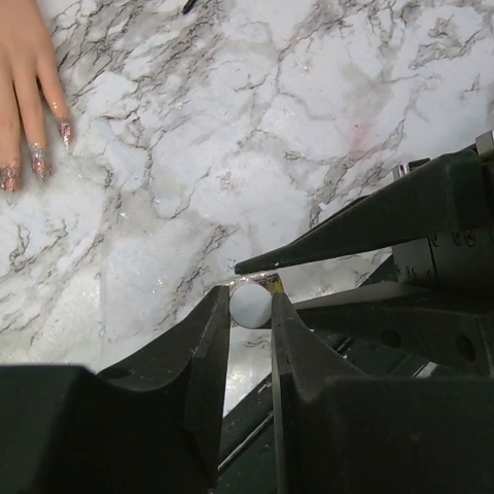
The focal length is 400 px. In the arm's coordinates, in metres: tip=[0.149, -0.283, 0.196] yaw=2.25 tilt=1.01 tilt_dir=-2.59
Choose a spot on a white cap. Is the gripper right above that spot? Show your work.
White cap: pixel (249, 298)
Going straight down, the gripper lands at: (214, 302)
Offset right in the picture ≈ 0.000 m
Offset up in the picture ≈ 0.001 m
Picture right, in the arm's axes = (cos(yaw), sin(yaw)) = (cos(2.25), sin(2.25)) = (-0.628, 0.778)
Picture up, in the arm's axes = (-sin(yaw), cos(yaw)) = (-0.778, -0.628)
Move = offset right × picture right + offset up × picture up = 0.000 × (-0.628, 0.778) + 0.001 × (-0.778, -0.628) = (-0.001, -0.001) m
Target = tip + move = (0.149, -0.283) + (-0.001, -0.001) = (0.148, -0.284) m
Distance to move = √((-0.001)² + (-0.001)²) = 0.001 m
Lined up (within 0.02 m)? 0.001 < 0.02, so yes
